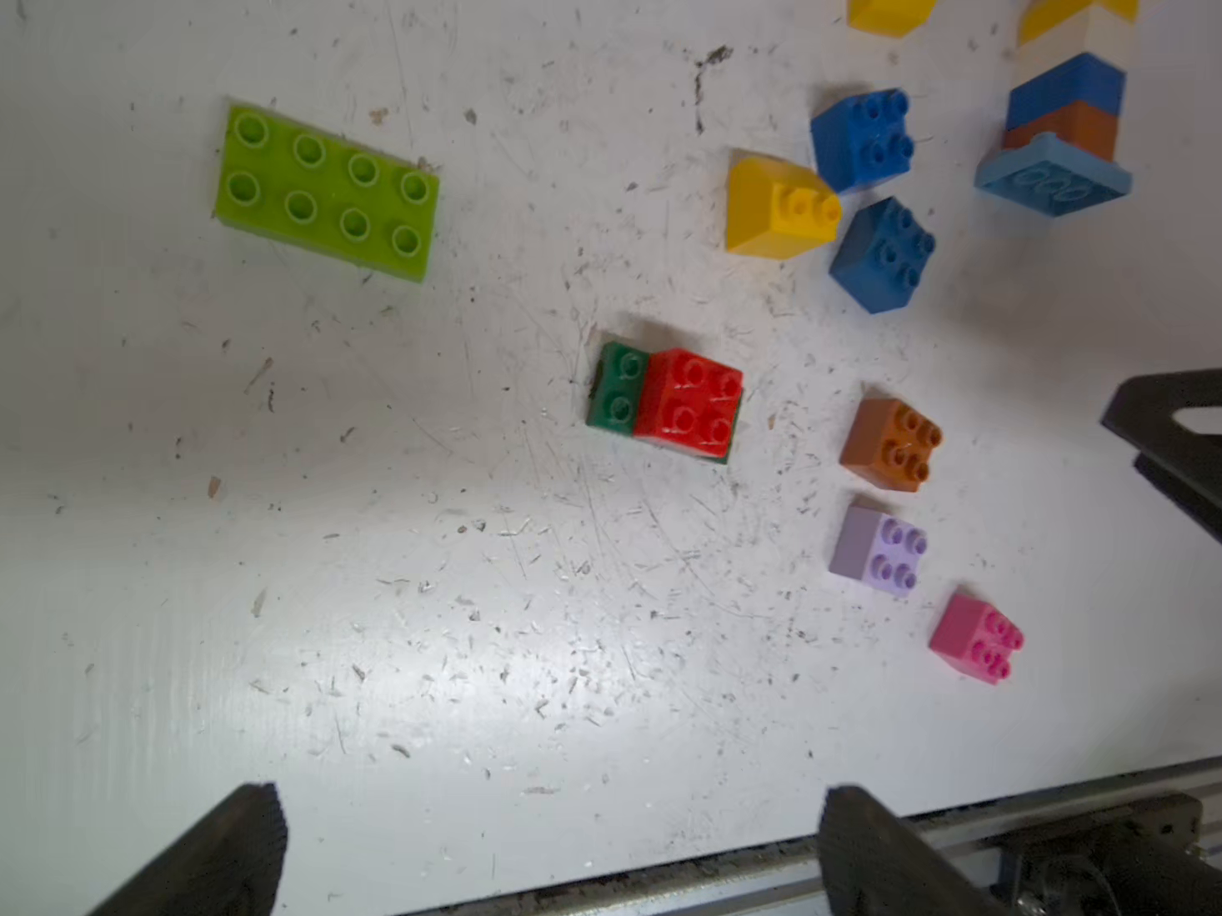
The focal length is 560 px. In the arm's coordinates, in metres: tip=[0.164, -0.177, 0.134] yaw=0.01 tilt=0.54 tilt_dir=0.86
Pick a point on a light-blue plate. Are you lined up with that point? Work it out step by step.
Light-blue plate: pixel (1055, 179)
Where the gripper would land: (431, 620)
Error right in the picture ≈ 0.293 m
Error up in the picture ≈ 0.179 m
Picture right, in the arm's axes = (cos(yaw), sin(yaw)) = (cos(0.01), sin(0.01)) = (1.000, 0.010)
Picture up, in the arm's axes = (-sin(yaw), cos(yaw)) = (-0.010, 1.000)
Move = error right · picture right + error up · picture up = 0.293 · (1.000, 0.010) + 0.179 · (-0.010, 1.000) = (0.291, 0.182) m
New position = tip + move = (0.164, -0.177) + (0.291, 0.182) = (0.455, 0.005) m
Distance to move = √(0.291² + 0.182²) = 0.343 m
Lined up (within 0.02 m)? 0.343 ≥ 0.02, so no
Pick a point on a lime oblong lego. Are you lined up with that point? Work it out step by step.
Lime oblong lego: pixel (326, 192)
Where the gripper would land: (431, 620)
Error right in the picture ≈ -0.032 m
Error up in the picture ≈ 0.135 m
Picture right, in the arm's axes = (cos(yaw), sin(yaw)) = (cos(0.01), sin(0.01)) = (1.000, 0.010)
Picture up, in the arm's axes = (-sin(yaw), cos(yaw)) = (-0.010, 1.000)
Move = error right · picture right + error up · picture up = -0.032 · (1.000, 0.010) + 0.135 · (-0.010, 1.000) = (-0.033, 0.135) m
New position = tip + move = (0.164, -0.177) + (-0.033, 0.135) = (0.131, -0.042) m
Distance to move = √((-0.033)² + 0.135²) = 0.139 m
Lined up (within 0.02 m)? 0.139 ≥ 0.02, so no
